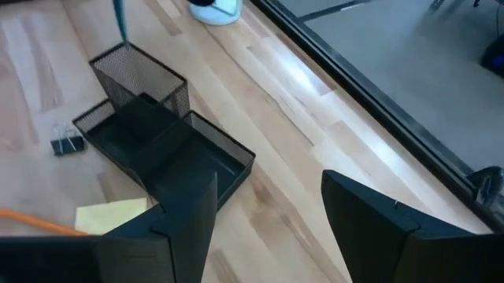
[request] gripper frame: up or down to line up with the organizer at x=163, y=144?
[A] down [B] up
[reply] A
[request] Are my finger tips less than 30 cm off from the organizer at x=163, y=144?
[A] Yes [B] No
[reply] A
